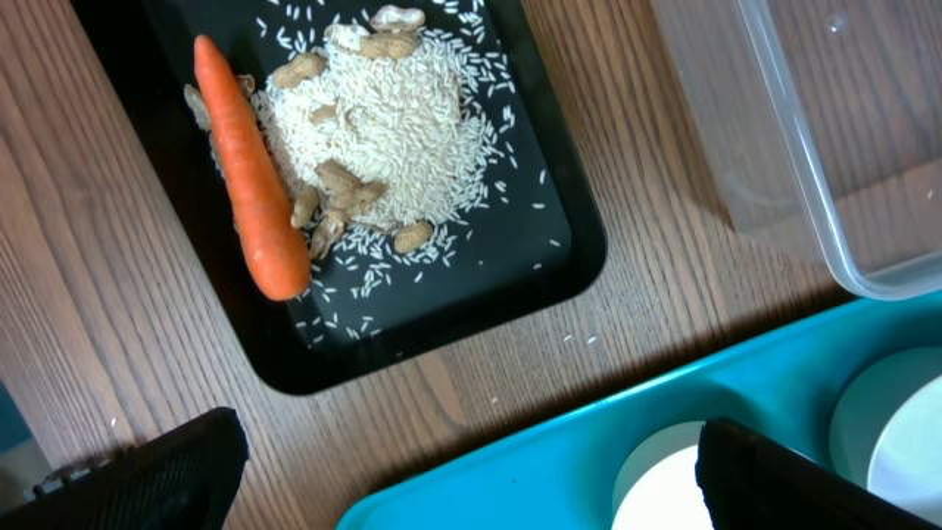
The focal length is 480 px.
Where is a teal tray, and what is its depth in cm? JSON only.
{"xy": [532, 483], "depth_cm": 28.5}
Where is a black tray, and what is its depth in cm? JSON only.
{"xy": [473, 295], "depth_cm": 26.8}
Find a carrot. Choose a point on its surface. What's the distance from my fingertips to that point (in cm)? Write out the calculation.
Where the fingertips would meet: pixel (468, 435), depth ≈ 9.5 cm
Carrot: pixel (273, 242), depth ≈ 24.0 cm
Ahead = object depth − fingertip depth = 24.0 − 9.5 = 14.5 cm
Right of the fingertips ≈ -9.9 cm
Down from the fingertips ≈ -4.6 cm
Straight-line distance = √(ahead² + right² + down²) = √(14.5² + (-9.9)² + (-4.6)²) = 18.1 cm
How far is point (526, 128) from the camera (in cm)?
25.1
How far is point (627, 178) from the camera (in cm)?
25.6
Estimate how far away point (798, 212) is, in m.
0.172
